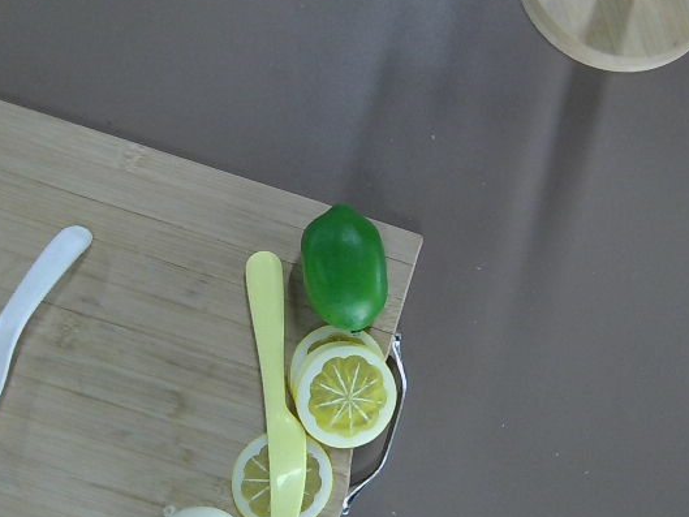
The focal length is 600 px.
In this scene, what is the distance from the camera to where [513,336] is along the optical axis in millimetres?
386

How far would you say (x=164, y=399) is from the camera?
0.36 metres

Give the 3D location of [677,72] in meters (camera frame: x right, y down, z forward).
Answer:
(0.231, -0.129, 0.412)

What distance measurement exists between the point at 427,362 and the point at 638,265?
15.6cm

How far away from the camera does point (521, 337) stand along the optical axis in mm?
386

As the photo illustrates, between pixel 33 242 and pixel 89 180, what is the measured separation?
0.05 metres

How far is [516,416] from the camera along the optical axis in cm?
38.0

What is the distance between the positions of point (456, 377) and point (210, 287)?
0.16 metres

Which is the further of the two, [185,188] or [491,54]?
[491,54]

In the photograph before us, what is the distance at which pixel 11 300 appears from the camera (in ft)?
1.15

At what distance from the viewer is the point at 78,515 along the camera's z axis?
0.35 metres

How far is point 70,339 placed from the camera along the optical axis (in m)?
0.36

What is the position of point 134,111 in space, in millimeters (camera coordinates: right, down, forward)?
(-135, -95, 396)

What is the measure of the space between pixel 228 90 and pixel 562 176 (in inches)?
8.99

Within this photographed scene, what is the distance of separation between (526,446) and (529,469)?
1.5cm

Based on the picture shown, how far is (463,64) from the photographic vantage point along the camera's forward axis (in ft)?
1.34

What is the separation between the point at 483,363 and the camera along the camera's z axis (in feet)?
1.26

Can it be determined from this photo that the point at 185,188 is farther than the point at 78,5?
No

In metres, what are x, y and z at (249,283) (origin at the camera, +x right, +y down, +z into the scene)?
(-0.057, 0.015, 0.365)

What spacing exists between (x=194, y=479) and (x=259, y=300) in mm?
112

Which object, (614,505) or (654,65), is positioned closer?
(614,505)
